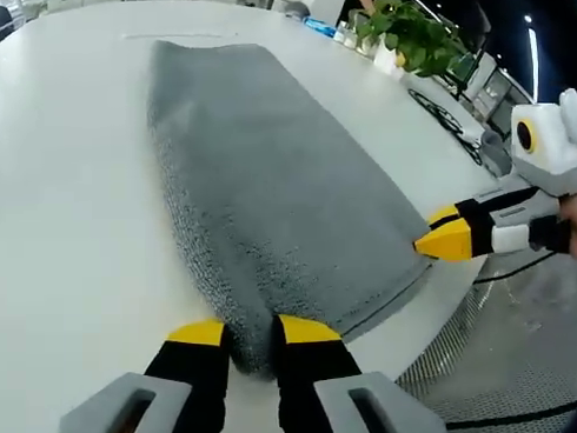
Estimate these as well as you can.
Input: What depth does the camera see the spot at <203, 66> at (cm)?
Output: 23.7 cm
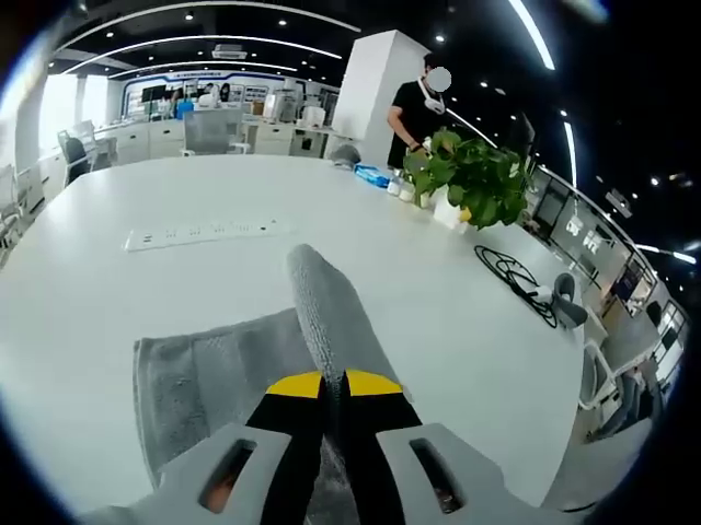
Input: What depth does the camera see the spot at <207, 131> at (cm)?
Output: 165.2 cm
